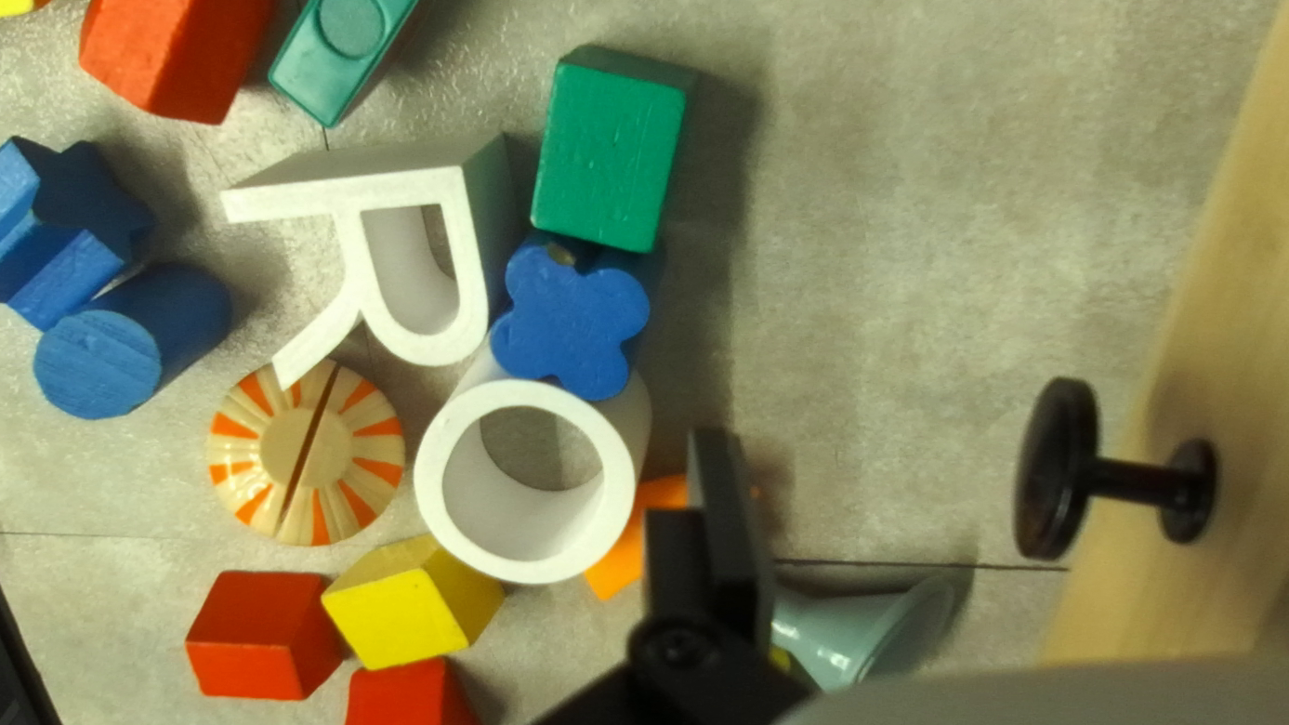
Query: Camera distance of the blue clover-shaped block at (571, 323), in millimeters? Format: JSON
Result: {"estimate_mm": 249}
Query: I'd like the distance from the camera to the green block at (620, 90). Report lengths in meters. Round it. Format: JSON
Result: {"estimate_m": 0.23}
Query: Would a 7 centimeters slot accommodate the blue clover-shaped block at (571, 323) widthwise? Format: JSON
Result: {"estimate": true}
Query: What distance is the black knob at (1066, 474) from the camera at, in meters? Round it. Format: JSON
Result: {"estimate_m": 0.15}
